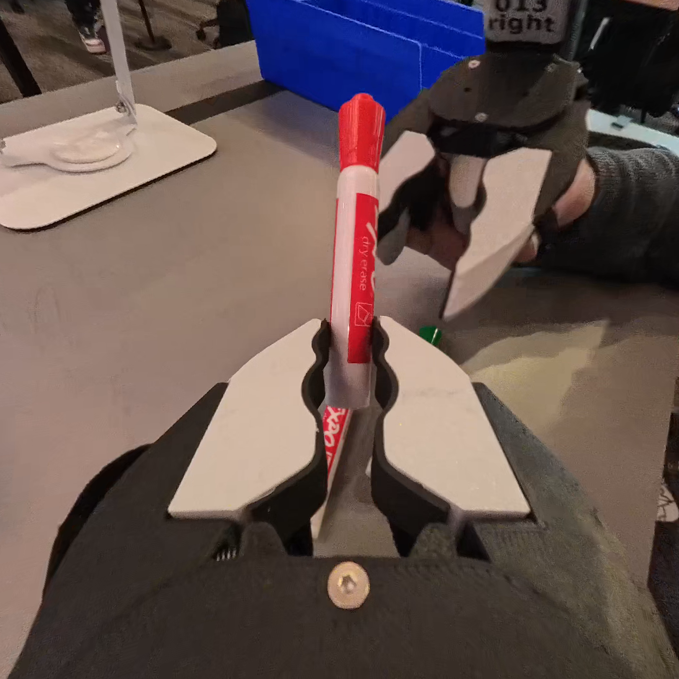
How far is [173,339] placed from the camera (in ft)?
0.818

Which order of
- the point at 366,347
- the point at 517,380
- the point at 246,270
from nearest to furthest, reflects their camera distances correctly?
1. the point at 366,347
2. the point at 517,380
3. the point at 246,270

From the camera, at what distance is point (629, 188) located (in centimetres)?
25.1

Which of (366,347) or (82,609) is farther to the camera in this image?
(366,347)

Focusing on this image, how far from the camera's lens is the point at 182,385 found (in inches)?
8.97

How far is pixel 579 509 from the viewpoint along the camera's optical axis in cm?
6.0

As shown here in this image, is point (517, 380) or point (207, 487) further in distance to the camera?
point (517, 380)

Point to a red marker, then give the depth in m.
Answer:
(353, 231), 0.130 m

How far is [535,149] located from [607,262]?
194 mm

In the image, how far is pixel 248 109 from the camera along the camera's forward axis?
0.480m

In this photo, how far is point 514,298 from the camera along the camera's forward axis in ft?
0.977

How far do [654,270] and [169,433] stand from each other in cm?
40.3

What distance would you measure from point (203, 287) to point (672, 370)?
38.4 centimetres

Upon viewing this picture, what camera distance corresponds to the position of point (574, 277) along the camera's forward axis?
32.2 centimetres

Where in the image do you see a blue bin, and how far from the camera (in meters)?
(362, 36), 0.392 meters

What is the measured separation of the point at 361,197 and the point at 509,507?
0.112 m

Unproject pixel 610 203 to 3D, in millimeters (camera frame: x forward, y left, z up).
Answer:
(254, -206, 103)

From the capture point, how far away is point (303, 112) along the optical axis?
486mm

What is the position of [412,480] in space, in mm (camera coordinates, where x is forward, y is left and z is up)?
(66, -15, -28)
